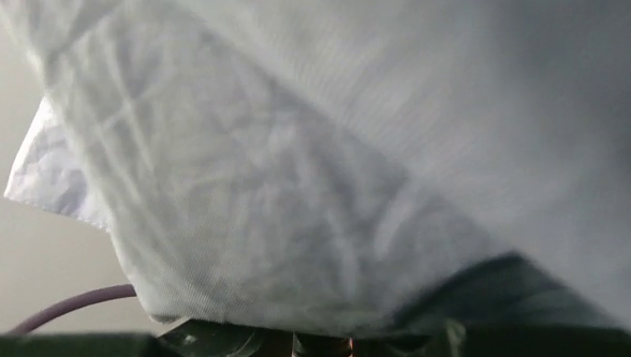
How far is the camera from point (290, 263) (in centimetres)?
7.6

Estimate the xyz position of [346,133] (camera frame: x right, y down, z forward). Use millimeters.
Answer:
(5, -7, 69)

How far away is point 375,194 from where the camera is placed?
7.1cm

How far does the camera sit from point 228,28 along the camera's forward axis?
70 millimetres

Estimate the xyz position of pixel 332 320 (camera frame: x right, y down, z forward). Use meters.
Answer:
(0.003, 0.025, 0.079)

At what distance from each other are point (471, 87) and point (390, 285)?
0.033 metres

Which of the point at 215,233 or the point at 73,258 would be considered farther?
the point at 73,258

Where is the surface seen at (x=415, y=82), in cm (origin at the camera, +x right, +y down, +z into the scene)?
(1.4, -1.3, 6.3)

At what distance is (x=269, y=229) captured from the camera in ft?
0.245

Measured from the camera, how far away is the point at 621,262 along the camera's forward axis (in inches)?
2.49

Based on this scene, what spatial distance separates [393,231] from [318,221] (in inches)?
0.46

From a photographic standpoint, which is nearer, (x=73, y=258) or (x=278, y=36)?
(x=278, y=36)

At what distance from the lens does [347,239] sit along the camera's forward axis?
0.072 metres

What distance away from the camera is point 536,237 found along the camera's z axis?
6.6 centimetres

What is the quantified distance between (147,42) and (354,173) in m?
0.039

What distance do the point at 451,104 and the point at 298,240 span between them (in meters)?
0.031

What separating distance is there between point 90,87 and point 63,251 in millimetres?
724

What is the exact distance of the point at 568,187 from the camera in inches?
2.46

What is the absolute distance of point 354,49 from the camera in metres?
0.064

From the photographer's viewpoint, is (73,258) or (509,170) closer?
(509,170)

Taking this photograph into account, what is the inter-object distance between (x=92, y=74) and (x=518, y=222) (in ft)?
0.235
